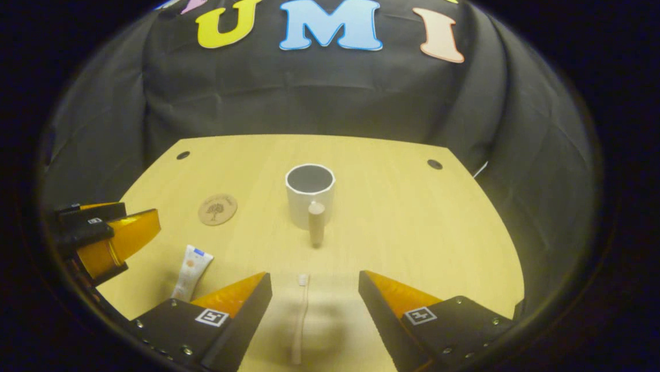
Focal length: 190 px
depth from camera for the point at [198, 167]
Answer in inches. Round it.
Somewhere near 18 in.
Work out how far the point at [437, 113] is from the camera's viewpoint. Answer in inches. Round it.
Estimated at 22 in.
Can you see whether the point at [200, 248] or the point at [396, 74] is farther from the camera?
Looks like the point at [396, 74].
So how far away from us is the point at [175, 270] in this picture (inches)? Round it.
Roughly 9 in from the viewpoint.
